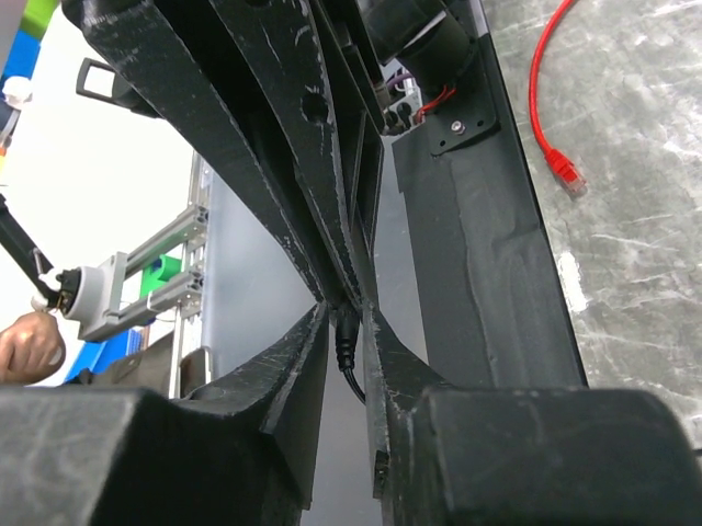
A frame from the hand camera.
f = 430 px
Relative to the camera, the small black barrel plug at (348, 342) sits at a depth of 0.146 meters.
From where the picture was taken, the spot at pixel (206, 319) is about 0.652 meters away.
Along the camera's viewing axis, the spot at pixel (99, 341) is 0.867 meters out.
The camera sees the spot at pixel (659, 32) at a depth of 0.320 meters.
